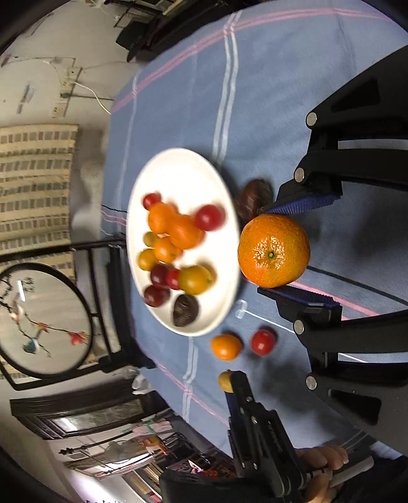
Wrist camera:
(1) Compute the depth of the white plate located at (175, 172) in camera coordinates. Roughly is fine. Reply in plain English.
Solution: The z-distance from the camera to the white plate located at (175, 172) is 0.26 m.
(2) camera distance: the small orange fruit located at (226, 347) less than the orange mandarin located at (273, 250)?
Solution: No
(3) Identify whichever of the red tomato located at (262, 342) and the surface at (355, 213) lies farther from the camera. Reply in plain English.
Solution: Of the red tomato located at (262, 342) and the surface at (355, 213), the camera is farther from the red tomato located at (262, 342).
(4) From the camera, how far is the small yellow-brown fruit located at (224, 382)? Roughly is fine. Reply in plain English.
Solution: From where the picture was taken, the small yellow-brown fruit located at (224, 382) is about 0.17 m away.
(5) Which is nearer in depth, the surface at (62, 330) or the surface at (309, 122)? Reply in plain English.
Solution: Looking at the surface at (62, 330) and the surface at (309, 122), what sits nearer the lens is the surface at (309, 122).
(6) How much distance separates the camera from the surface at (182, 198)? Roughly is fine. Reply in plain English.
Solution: The surface at (182, 198) has a depth from the camera of 0.26 m.
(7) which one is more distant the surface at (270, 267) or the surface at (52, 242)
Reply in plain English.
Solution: Between the surface at (270, 267) and the surface at (52, 242), the one lying at greater depth is the surface at (52, 242).
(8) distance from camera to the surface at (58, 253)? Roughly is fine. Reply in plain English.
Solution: From the viewpoint of this photo, the surface at (58, 253) is 0.30 m away.
